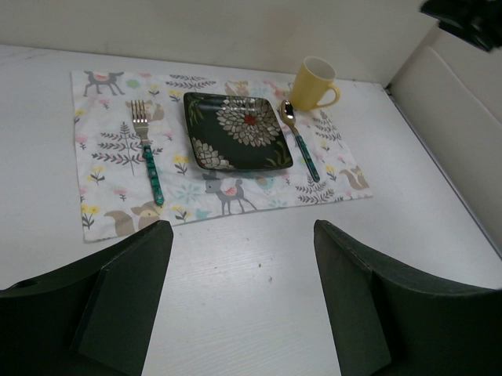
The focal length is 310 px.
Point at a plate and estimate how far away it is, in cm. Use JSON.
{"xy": [236, 135], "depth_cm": 60.7}
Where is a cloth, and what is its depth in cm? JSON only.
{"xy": [119, 207], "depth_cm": 45.6}
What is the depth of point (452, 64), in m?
0.801
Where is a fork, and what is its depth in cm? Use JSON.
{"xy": [140, 121], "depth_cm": 55.4}
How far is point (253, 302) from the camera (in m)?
0.447
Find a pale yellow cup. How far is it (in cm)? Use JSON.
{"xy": [314, 78], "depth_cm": 64.7}
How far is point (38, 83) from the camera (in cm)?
53.2
